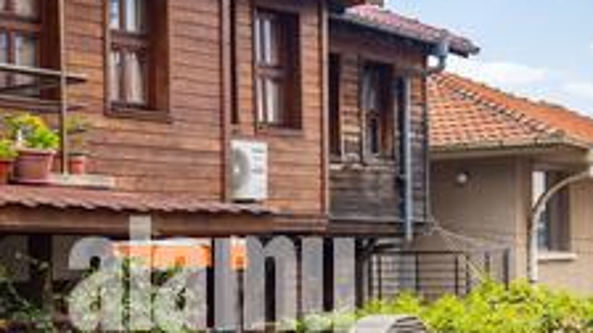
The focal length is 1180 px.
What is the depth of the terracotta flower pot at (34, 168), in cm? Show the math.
Edge pixels: (13, 166), (53, 166)
Physical span ≈ 31.7 cm
Span in the image = 53 − 13 = 40 px
Depth = focal length × physical span / span in the image = 1180 × 31.7 / 40 = 935.1 cm
